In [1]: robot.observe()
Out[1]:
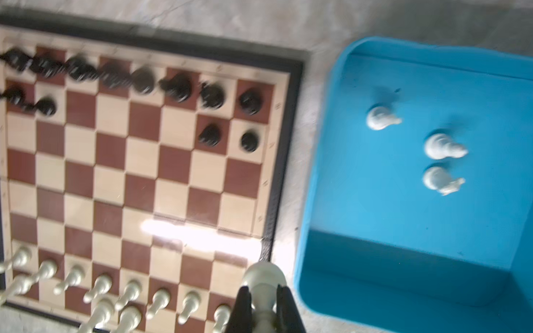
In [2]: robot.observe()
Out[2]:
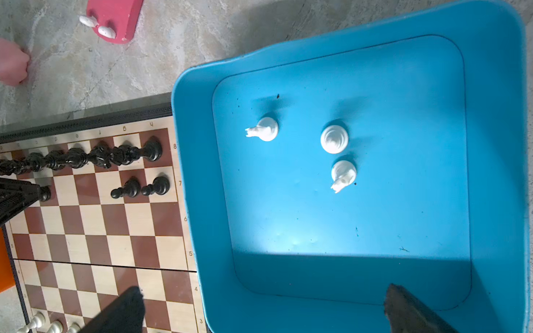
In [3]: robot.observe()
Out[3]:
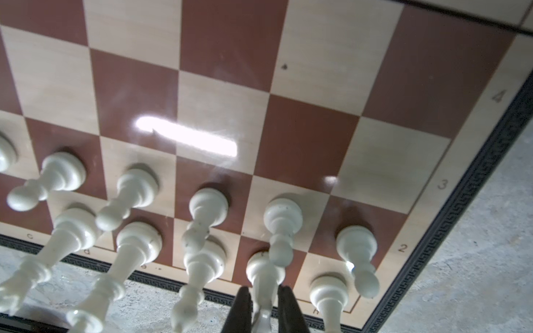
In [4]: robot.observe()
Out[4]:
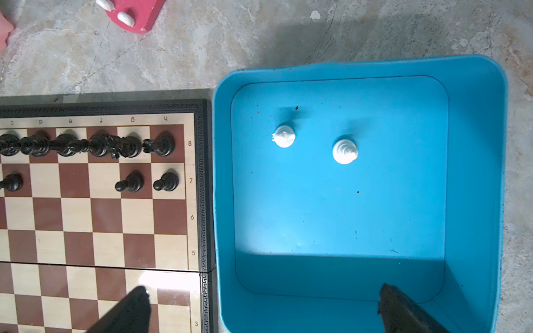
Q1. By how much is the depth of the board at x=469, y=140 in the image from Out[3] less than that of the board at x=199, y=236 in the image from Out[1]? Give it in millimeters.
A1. 145 millimeters

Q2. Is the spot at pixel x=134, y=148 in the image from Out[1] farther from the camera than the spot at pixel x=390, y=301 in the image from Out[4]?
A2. yes

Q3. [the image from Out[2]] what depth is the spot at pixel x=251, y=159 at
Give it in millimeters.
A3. 208 millimeters

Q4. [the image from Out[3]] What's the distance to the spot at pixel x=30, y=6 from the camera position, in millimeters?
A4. 76 millimeters

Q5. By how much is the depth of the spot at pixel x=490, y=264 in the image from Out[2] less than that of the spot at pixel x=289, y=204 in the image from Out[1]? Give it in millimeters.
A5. 81 millimeters

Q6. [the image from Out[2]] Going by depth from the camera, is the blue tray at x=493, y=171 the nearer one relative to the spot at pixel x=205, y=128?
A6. yes

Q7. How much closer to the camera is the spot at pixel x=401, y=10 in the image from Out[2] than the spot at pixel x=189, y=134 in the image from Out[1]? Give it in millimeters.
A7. 46 millimeters

